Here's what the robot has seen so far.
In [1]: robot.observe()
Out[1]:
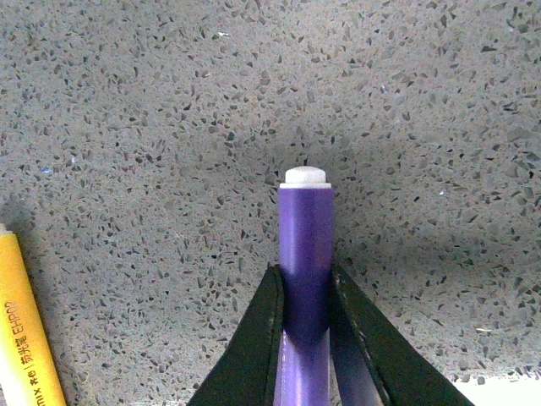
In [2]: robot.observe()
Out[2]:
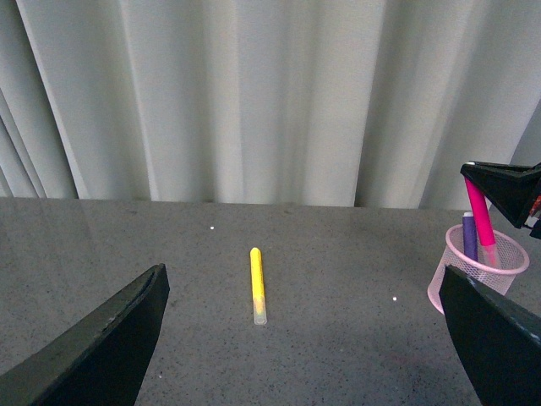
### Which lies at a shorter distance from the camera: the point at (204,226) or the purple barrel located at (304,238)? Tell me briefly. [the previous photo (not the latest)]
It's the purple barrel located at (304,238).

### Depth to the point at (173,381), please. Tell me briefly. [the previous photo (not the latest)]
Estimated at 11.8 cm.

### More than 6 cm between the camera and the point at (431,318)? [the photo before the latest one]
yep

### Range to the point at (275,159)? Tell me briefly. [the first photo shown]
10.7 cm or so.

